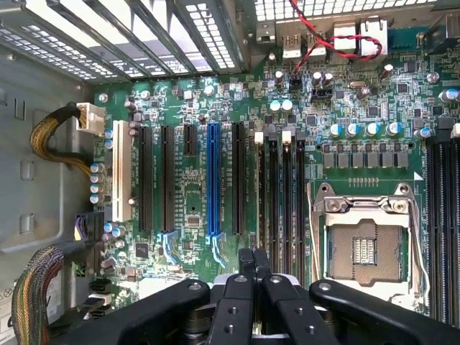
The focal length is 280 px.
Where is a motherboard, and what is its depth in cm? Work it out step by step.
Location: (318, 165)
Edges: (93, 184), (454, 186)
Size in the image = sqrt((454 - 93)**2 + (186 - 184)**2) = 361 px
Actual size ~ 28.9 cm
Distance from the camera = focal length * actual size / size in the image = 280 * 28.9 / 361 = 22.4 cm
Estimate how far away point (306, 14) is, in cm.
18.5
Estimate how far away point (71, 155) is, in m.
0.23
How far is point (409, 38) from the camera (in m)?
0.20
